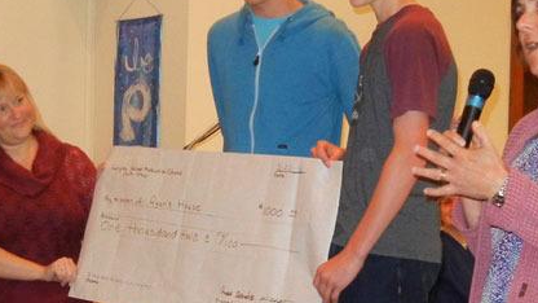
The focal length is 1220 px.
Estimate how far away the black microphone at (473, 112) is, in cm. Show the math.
Edges: (488, 69), (459, 137)
True size parallel to the image plane ≈ 11.8 cm
Apparent size = √((488 − 459)² + (137 − 69)²) = 74 px
Distance = focal length × true size / apparent size = 1220 × 11.8 / 74 = 194.5 cm
